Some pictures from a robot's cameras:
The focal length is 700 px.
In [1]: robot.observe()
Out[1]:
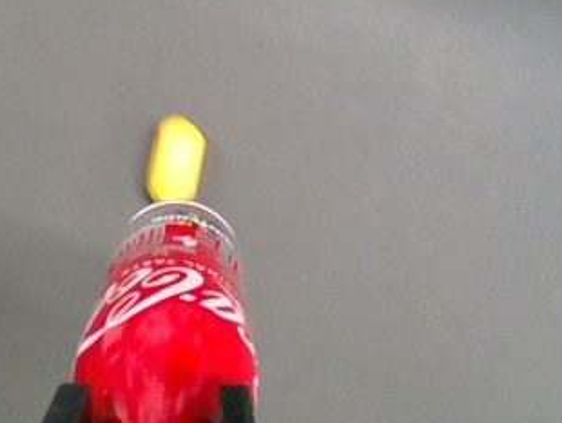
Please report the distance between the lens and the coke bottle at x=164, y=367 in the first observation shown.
about 15.1 cm

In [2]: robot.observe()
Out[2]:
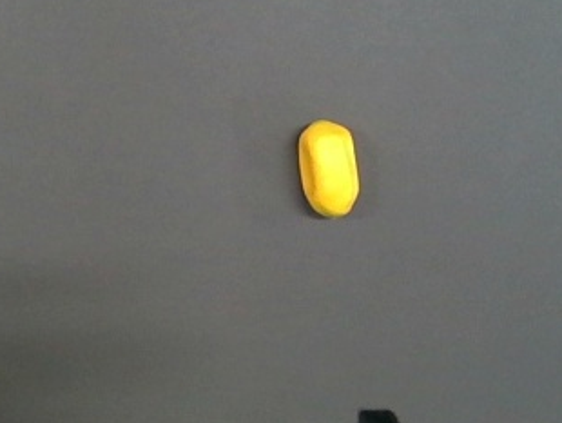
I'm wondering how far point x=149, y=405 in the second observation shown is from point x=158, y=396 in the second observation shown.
about 1.3 cm

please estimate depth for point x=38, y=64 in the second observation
about 57.2 cm

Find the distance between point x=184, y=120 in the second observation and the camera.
about 60.1 cm

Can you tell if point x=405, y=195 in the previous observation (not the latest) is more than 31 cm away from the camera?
yes

